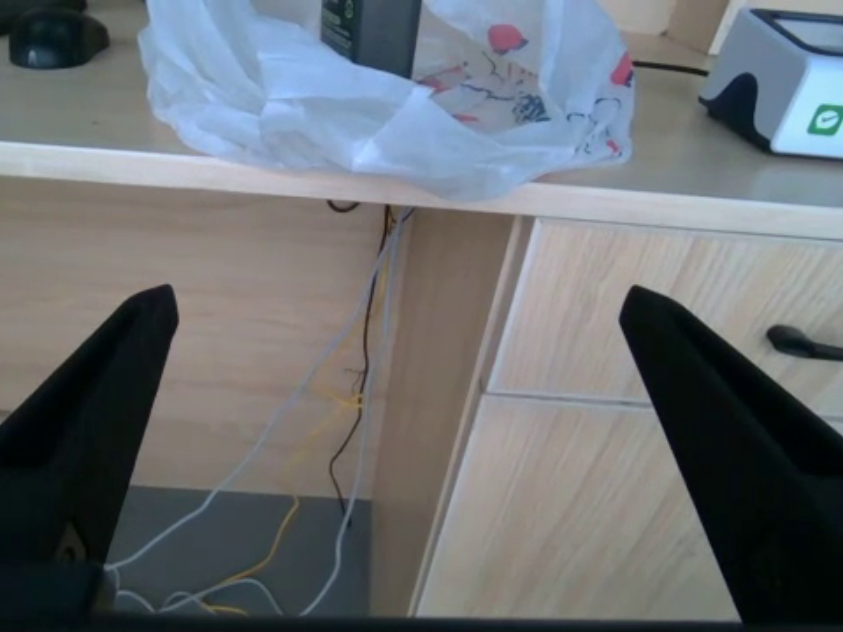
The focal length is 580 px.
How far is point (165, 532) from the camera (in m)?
1.123
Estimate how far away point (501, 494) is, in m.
0.468
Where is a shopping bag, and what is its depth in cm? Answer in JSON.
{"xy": [381, 97], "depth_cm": 20.0}
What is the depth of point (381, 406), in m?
1.006
